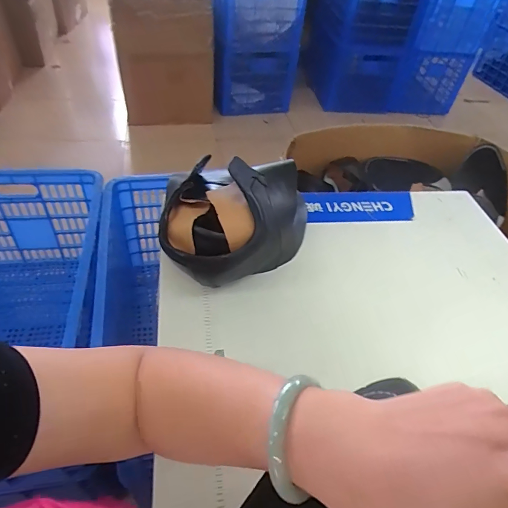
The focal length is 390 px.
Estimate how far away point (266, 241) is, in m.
0.453
